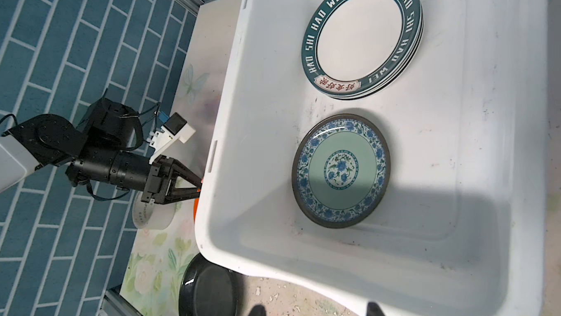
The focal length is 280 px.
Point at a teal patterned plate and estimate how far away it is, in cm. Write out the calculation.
Location: (340, 163)
Edges: (341, 114), (341, 227)
Size in pixels = 227 − 114 = 113 px
Real size ≈ 15.0 cm
Depth = focal length × real size ÷ size in pixels = 280 × 15.0 ÷ 113 = 37.2 cm
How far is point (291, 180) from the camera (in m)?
0.43
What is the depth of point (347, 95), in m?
0.39
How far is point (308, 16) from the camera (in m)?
0.46
